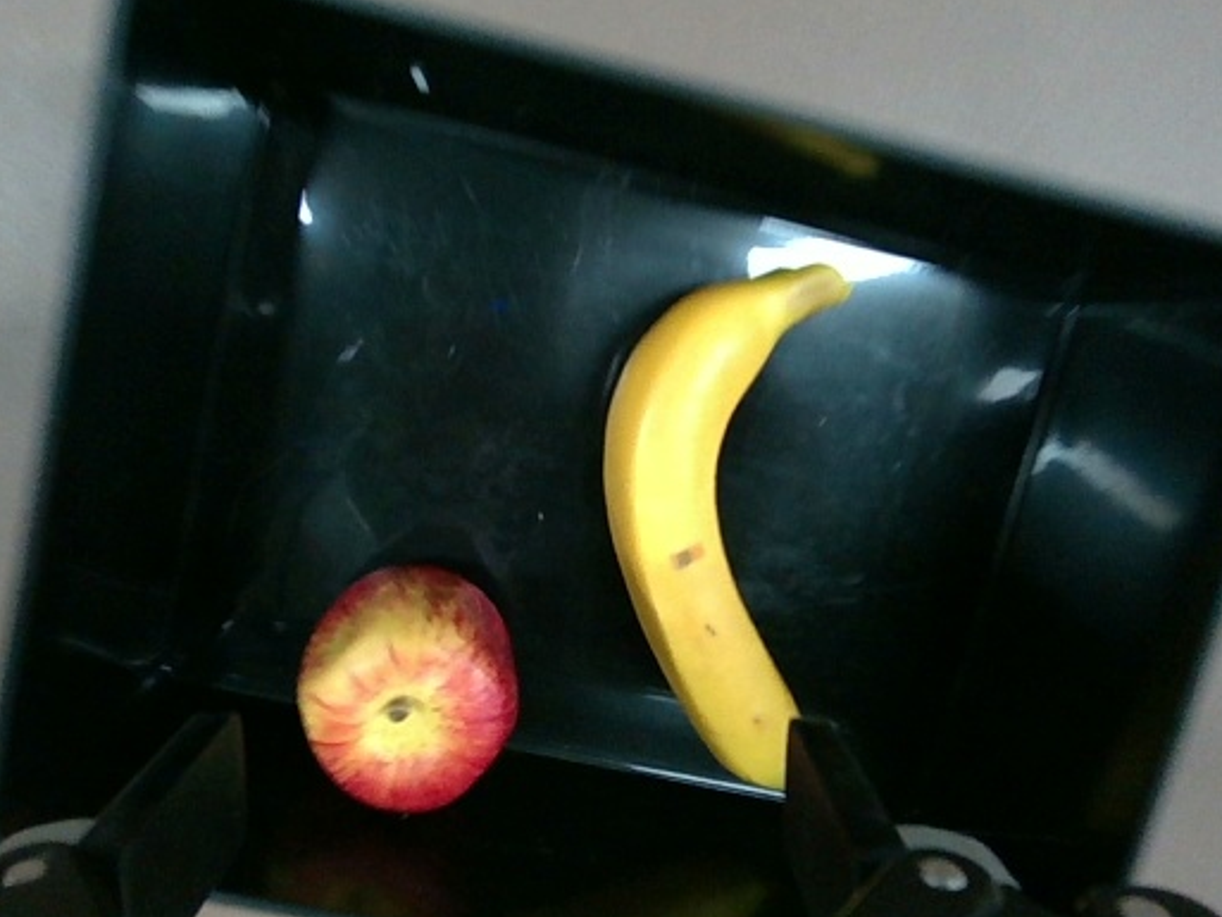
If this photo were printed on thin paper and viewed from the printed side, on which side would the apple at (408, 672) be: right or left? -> Left
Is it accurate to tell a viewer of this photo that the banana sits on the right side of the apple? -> Yes
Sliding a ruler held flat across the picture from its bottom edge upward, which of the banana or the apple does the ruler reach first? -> The apple
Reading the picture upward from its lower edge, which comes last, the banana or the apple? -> The banana
